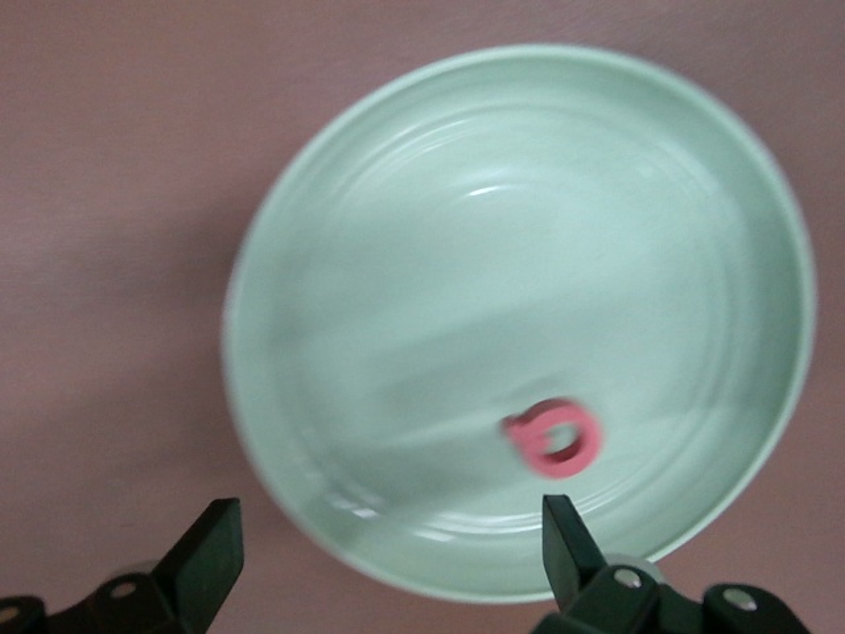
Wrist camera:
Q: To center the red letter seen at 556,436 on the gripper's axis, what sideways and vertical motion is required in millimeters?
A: 64 to the right; 8 up
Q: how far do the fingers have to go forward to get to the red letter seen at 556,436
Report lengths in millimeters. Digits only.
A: 41
